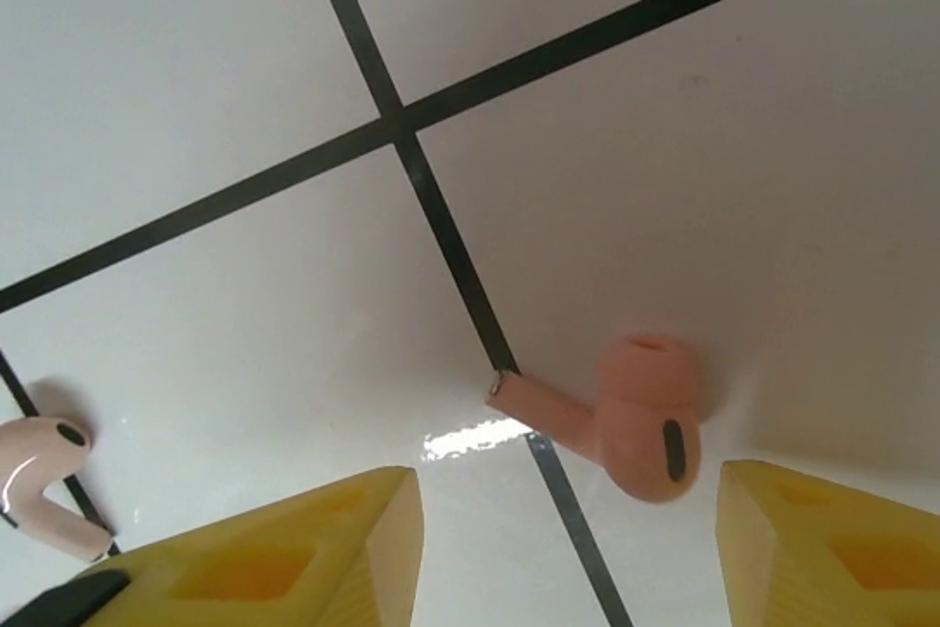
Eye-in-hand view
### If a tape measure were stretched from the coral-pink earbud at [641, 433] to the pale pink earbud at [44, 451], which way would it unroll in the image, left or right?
left

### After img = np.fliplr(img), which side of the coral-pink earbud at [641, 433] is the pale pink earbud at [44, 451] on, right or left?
right

